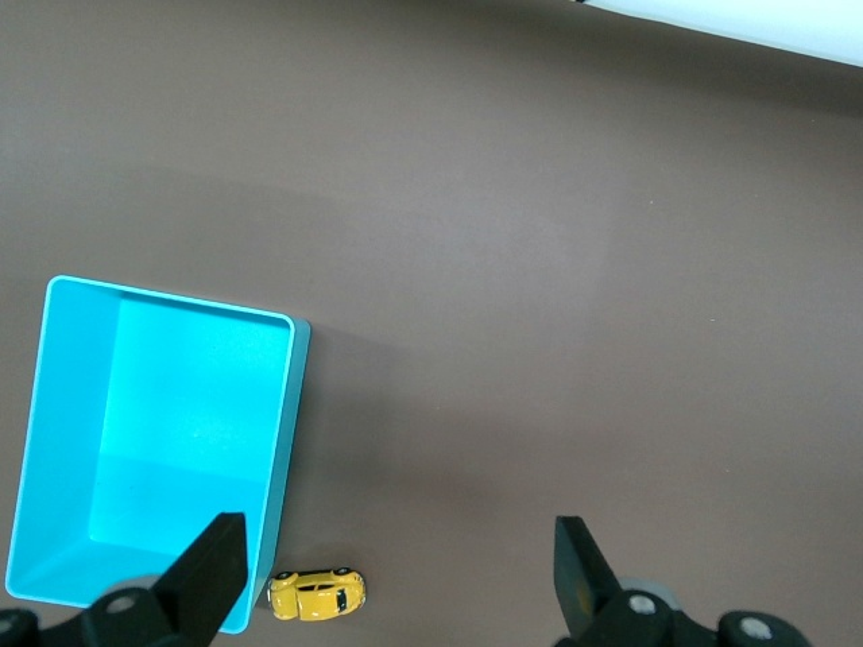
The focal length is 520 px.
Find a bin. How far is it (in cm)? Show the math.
Pixel: (279, 446)
Edge pixels: (135, 578), (181, 297)
Size in pixels = √((181 - 135)² + (578 - 297)²) = 285 px
True size ≈ 31.9 cm
Depth = focal length · true size / size in pixels = 520 · 31.9 / 285 = 58.2 cm
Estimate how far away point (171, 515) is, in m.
0.61
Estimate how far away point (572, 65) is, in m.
0.59
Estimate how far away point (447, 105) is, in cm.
59.1
